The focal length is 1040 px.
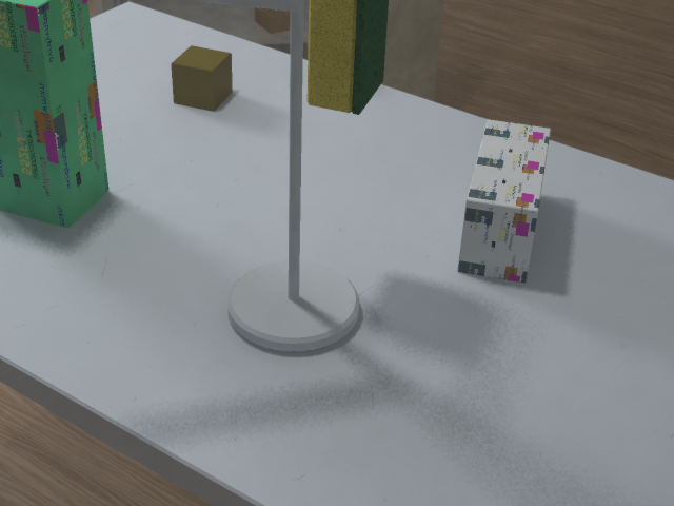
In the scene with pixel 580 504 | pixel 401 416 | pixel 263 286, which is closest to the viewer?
pixel 580 504

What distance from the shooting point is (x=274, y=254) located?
0.891 meters

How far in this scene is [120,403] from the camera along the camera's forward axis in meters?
0.739

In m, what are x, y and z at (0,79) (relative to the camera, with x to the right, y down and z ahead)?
(-0.275, -0.141, 0.845)

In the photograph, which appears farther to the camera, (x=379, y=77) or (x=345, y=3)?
(x=379, y=77)

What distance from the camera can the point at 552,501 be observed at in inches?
26.76

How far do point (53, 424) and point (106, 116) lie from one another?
71.7cm

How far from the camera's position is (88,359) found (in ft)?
2.543

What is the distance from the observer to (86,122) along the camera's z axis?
35.39 inches

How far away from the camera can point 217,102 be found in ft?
3.600

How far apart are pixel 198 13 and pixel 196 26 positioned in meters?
0.994

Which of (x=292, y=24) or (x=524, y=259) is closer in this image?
(x=292, y=24)

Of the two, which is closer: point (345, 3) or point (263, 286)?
point (345, 3)

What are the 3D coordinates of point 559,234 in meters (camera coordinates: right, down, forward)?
(0.200, -0.017, 0.931)

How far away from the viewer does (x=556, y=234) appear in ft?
3.053

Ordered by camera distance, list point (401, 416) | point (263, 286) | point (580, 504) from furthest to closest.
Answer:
point (263, 286) → point (401, 416) → point (580, 504)

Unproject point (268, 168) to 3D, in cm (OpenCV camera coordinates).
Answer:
(-6.7, -8.2, 100.6)

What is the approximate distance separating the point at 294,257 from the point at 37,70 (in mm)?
256

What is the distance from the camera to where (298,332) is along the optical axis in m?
0.787

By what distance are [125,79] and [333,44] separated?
0.487 m

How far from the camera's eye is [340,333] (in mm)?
796

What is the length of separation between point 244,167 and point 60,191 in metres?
0.191

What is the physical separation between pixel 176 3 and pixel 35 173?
1.457 meters
